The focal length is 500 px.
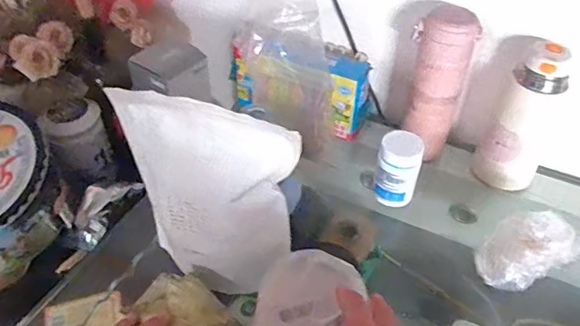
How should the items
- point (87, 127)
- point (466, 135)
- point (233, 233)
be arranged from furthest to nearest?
point (87, 127) > point (466, 135) > point (233, 233)

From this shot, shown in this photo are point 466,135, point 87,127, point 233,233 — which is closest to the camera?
point 233,233

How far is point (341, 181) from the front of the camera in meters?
0.791

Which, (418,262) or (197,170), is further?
(418,262)

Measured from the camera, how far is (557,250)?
50.6cm

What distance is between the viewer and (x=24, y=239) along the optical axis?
2.377ft

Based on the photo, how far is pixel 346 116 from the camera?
0.720m

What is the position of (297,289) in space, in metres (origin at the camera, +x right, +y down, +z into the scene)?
(0.006, 0.107, 0.420)

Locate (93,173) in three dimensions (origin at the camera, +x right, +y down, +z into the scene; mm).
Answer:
(-339, 18, 862)

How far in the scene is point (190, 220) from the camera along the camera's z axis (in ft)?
1.558

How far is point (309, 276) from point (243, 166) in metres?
0.109

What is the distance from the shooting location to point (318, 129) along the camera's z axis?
654 millimetres

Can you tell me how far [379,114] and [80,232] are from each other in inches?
19.91

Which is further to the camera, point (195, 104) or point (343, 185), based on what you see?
point (343, 185)

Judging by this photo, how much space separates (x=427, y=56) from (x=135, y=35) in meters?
0.461

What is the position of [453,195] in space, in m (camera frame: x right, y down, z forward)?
(0.290, 0.057, 0.886)

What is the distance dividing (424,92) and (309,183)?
0.245 meters

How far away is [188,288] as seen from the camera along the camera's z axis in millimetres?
489

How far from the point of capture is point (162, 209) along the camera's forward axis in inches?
19.06

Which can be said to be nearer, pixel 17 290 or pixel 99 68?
pixel 17 290

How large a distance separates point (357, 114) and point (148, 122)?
14.18 inches

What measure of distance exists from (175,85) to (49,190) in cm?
25.8

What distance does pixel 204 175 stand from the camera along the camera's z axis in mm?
445
